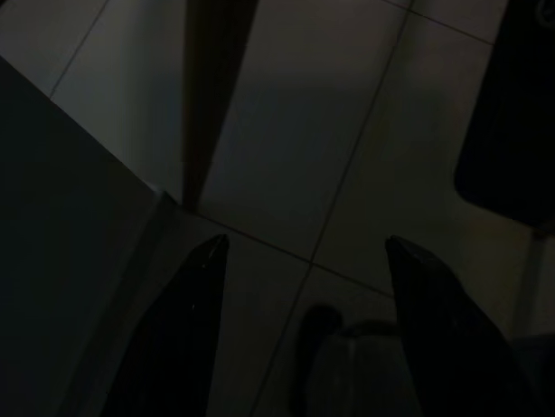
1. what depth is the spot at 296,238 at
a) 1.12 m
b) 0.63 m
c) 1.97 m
b) 0.63 m
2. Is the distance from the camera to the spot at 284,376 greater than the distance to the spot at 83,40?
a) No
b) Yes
a) No
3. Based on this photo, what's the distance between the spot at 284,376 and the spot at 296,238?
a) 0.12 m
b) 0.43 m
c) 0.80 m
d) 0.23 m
d) 0.23 m
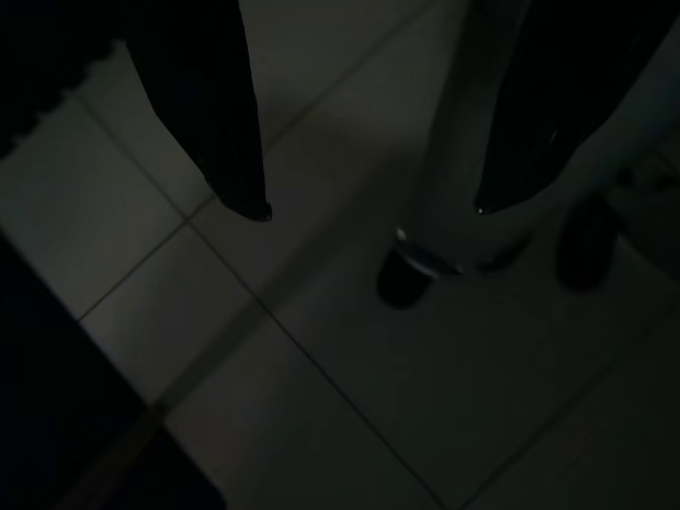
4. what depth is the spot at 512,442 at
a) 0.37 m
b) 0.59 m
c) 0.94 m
b) 0.59 m
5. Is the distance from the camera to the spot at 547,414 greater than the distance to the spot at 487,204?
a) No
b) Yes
b) Yes
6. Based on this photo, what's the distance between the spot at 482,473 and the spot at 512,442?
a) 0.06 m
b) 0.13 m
a) 0.06 m
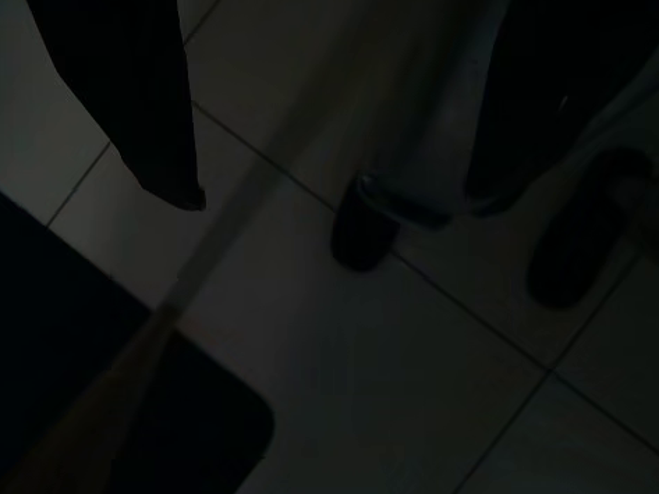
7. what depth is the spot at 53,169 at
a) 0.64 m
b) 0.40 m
a) 0.64 m
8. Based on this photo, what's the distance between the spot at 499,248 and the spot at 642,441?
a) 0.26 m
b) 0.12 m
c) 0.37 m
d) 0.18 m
a) 0.26 m
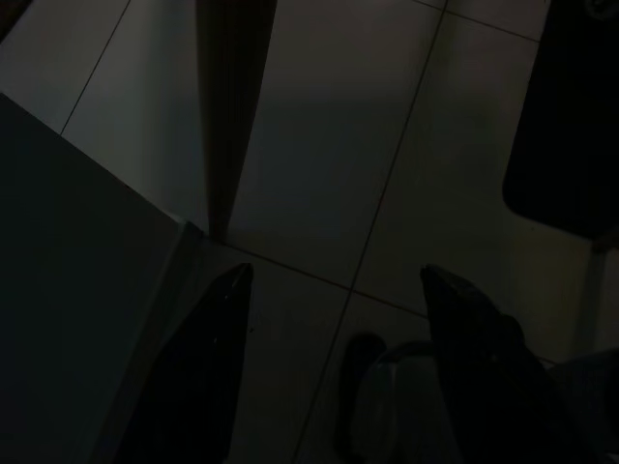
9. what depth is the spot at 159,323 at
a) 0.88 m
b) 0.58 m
b) 0.58 m
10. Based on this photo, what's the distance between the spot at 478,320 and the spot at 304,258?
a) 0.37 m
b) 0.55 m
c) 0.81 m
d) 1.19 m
b) 0.55 m
